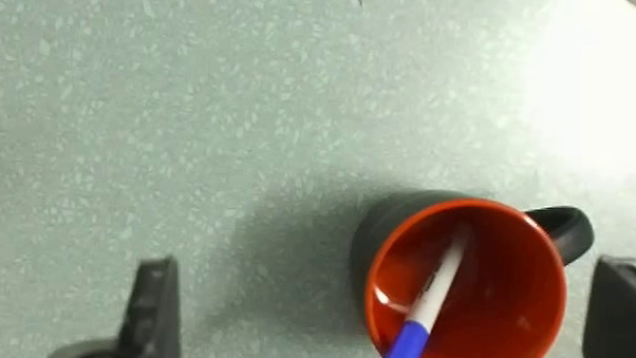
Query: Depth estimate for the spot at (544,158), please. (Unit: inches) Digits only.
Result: 17.1
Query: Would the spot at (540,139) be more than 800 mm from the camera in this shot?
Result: no
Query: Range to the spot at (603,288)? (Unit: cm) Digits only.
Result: 16.0
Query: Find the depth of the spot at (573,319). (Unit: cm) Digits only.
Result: 44.8
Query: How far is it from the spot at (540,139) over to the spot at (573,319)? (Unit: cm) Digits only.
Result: 10.3
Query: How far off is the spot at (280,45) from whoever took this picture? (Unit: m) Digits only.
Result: 0.407
